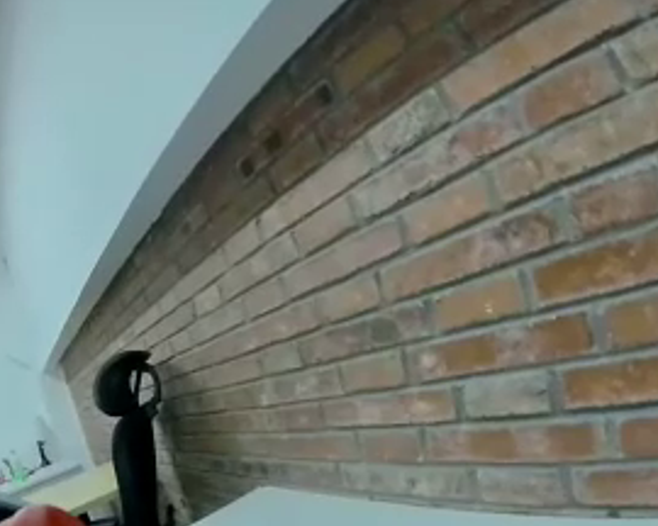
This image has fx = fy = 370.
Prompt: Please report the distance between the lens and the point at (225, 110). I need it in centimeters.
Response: Approximately 57.2 centimeters

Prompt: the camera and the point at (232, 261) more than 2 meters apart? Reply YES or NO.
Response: NO

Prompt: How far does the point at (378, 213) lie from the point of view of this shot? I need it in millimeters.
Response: Approximately 521 millimeters

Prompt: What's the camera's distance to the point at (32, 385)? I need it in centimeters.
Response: Approximately 171.9 centimeters

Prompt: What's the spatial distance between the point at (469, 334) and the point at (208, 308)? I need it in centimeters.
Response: Approximately 54.6 centimeters

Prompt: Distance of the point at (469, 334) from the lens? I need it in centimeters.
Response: Approximately 45.2 centimeters

